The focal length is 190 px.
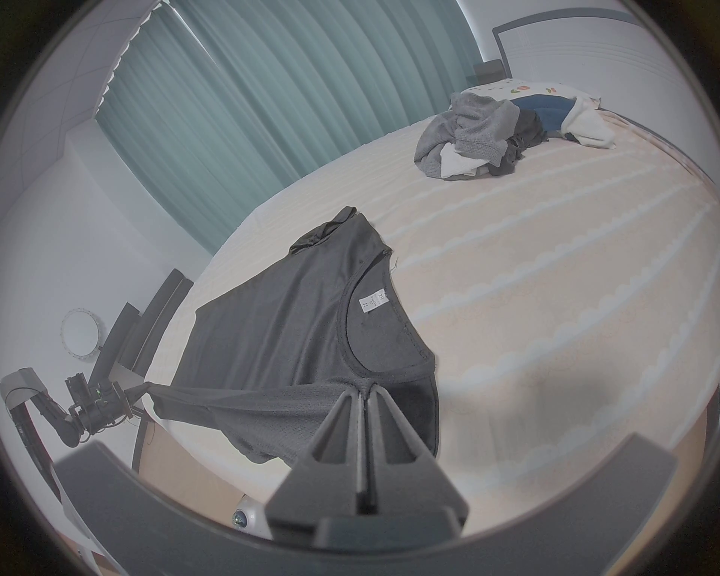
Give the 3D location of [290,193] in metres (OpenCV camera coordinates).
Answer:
(-0.378, -0.518, 0.966)

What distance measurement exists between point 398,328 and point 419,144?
0.437 meters

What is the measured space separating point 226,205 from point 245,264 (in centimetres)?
170.4

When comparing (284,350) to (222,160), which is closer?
(284,350)

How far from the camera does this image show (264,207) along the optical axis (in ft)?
3.718

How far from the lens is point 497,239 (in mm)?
203

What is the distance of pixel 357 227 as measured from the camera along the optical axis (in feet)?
1.037

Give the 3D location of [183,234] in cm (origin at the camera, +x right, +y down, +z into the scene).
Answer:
(-213.7, -64.5, 180.7)

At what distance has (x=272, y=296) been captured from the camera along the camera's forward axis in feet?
1.126

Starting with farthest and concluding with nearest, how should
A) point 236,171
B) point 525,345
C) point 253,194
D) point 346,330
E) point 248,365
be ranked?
point 253,194, point 236,171, point 248,365, point 346,330, point 525,345

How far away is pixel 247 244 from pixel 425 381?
0.816 metres

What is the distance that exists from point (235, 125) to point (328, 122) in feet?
2.587

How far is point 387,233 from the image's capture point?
1.007 feet

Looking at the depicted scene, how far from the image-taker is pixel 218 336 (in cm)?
35.7

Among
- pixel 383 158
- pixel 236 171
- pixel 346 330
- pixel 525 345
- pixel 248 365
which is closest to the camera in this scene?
pixel 525 345

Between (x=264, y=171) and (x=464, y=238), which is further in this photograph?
(x=264, y=171)

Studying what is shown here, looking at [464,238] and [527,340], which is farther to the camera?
[464,238]

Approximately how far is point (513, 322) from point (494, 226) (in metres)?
0.137

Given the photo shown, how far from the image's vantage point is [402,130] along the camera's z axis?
0.858 m

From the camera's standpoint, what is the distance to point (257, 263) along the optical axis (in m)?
0.508

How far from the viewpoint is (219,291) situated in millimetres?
545

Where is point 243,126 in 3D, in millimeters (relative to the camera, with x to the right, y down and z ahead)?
(-936, -1303, 1139)

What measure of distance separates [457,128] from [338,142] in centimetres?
132.7
